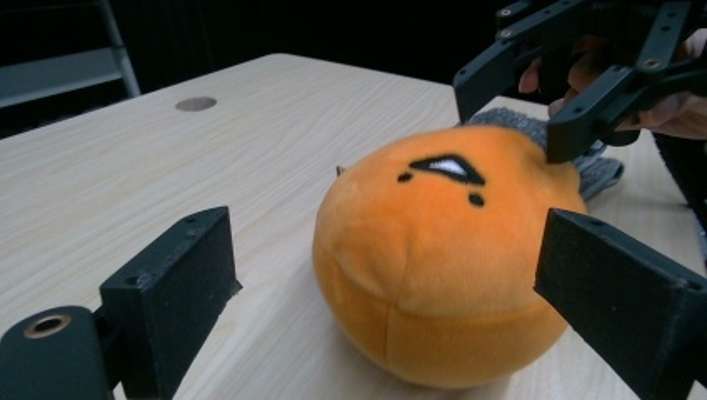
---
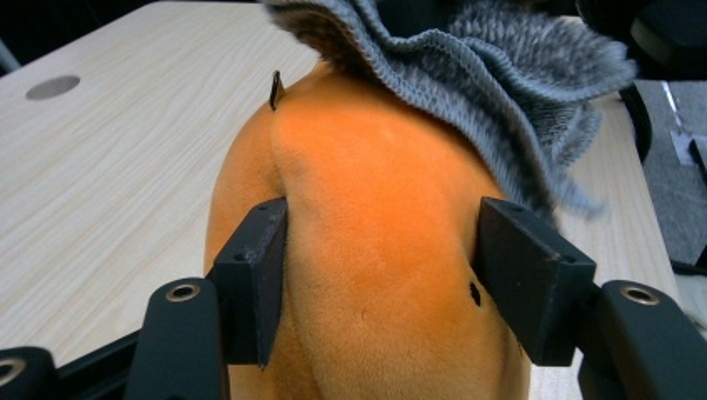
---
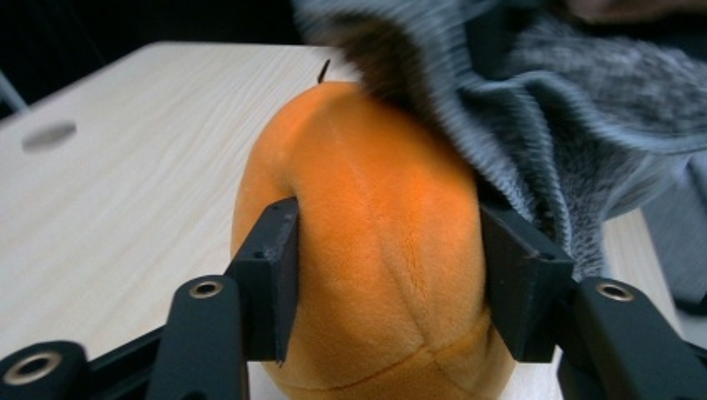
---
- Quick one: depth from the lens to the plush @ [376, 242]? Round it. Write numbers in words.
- Eight centimetres
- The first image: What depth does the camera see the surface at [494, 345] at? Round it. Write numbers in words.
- Thirteen centimetres
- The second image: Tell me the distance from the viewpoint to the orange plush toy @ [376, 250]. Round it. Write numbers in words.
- Eight centimetres
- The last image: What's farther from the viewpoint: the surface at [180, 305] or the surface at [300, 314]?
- The surface at [300, 314]
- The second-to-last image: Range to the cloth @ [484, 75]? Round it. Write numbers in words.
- Twelve centimetres
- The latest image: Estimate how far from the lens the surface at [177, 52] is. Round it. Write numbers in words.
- Fifty-one centimetres
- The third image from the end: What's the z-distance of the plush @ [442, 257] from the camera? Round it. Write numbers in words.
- Thirteen centimetres
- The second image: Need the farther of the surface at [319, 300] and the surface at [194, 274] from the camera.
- The surface at [194, 274]
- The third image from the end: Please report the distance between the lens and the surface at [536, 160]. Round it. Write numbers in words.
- Seventeen centimetres
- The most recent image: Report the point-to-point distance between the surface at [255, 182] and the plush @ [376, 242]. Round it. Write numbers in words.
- Four centimetres
